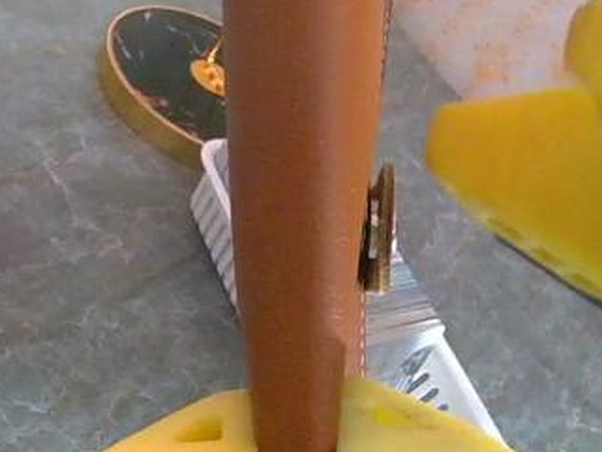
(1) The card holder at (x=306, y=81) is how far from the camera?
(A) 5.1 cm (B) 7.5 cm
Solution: B
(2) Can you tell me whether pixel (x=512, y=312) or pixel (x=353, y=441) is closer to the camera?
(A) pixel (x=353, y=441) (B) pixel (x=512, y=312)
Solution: A
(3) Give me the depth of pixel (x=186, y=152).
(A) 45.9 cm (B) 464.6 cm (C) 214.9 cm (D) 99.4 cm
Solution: A
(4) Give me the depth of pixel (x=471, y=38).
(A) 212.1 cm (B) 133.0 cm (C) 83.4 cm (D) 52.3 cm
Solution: C
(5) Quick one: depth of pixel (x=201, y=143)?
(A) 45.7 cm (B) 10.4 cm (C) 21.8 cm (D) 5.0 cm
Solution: A
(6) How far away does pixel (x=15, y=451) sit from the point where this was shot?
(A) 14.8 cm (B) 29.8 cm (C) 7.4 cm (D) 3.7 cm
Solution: B
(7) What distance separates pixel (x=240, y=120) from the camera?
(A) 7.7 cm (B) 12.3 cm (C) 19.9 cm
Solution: A
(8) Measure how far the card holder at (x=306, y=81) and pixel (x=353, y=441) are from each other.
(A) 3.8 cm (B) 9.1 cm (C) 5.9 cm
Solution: A
